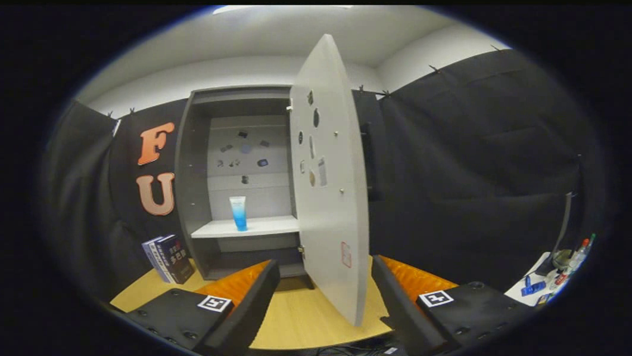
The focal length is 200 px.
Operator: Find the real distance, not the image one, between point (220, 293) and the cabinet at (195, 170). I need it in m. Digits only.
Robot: 0.732
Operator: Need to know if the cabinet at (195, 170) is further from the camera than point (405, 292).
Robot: yes
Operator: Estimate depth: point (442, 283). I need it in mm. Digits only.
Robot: 80
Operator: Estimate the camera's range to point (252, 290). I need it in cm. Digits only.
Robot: 9.3
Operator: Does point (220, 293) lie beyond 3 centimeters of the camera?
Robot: yes
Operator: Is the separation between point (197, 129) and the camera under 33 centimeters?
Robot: no
